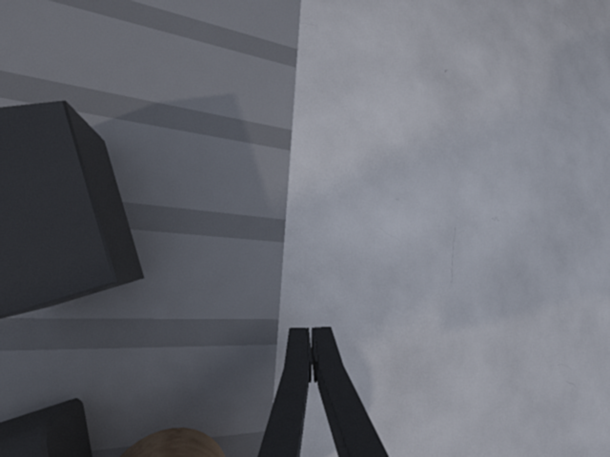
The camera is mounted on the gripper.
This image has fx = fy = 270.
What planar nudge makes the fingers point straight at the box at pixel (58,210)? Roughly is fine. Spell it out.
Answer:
left eighty-six millimetres, up sixty-four millimetres
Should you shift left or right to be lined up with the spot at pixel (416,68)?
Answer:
right
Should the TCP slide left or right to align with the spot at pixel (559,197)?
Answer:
right
